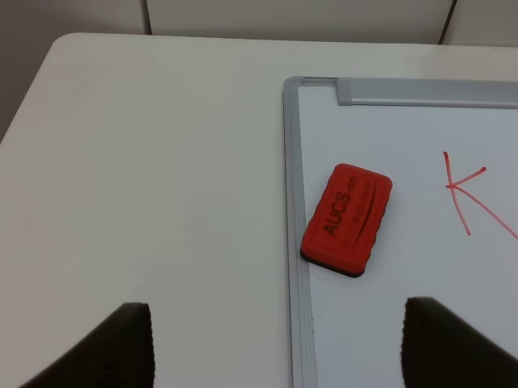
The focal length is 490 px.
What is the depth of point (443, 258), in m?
0.437
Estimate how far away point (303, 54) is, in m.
0.636
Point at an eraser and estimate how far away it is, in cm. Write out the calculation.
Position in the image: (338, 238)
Edge pixels: (316, 207), (377, 229)
Apparent size = √((377 − 316)² + (229 − 207)²) = 65 px
Actual size ≈ 5.6 cm
Depth = focal length × actual size ÷ apparent size = 490 × 5.6 ÷ 65 = 42.2 cm
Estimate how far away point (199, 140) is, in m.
0.529
